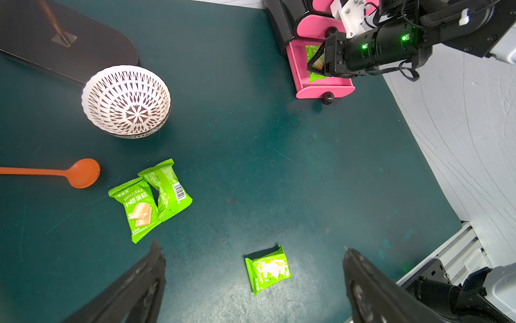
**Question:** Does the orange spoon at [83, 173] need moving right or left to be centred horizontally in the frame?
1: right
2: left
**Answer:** 1

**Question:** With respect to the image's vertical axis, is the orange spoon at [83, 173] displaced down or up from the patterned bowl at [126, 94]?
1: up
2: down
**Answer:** 2

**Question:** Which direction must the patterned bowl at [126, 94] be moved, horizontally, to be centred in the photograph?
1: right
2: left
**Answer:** 1

